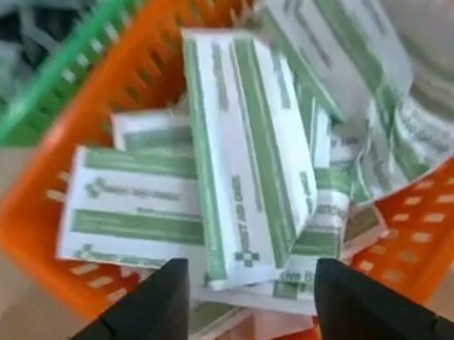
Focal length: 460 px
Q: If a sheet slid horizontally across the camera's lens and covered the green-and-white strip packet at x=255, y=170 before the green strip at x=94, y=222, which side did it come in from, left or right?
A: right
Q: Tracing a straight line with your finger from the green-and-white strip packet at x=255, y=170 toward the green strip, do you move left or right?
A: left
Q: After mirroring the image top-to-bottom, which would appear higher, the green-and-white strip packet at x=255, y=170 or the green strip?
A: the green strip
